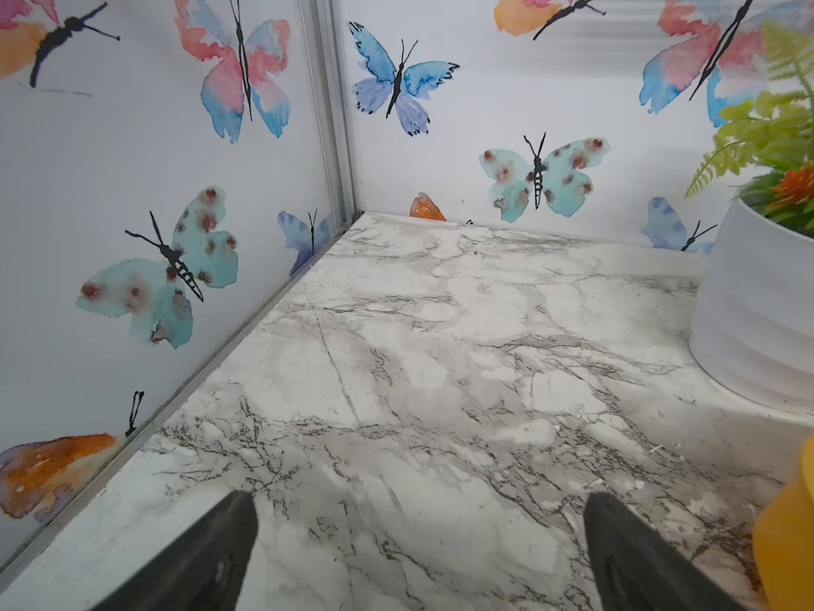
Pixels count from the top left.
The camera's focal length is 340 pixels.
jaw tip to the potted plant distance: 25.6 centimetres.
